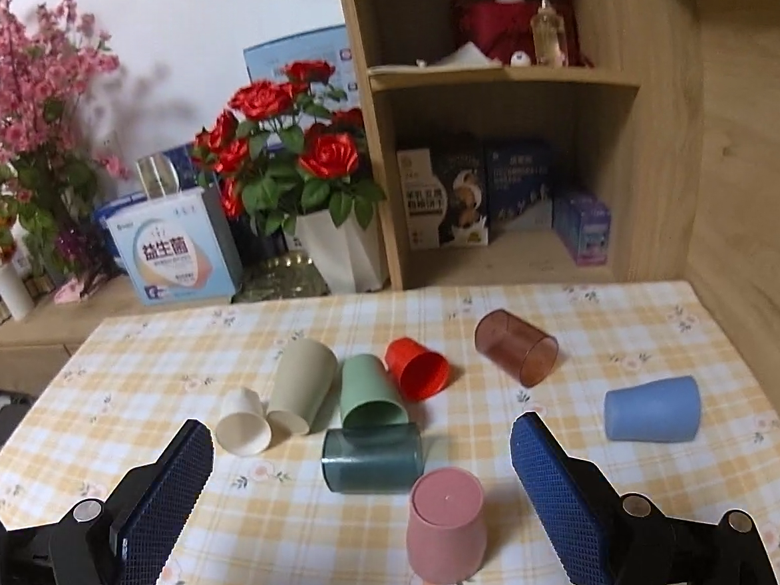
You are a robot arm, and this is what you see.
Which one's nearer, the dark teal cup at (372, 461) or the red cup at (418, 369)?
The dark teal cup

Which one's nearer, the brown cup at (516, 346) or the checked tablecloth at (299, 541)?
The checked tablecloth

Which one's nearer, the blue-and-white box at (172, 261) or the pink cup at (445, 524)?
The pink cup

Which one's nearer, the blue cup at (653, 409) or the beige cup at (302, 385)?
The blue cup

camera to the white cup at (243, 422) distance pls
Around 44.8 centimetres

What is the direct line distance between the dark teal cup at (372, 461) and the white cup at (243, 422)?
Around 16.7 centimetres

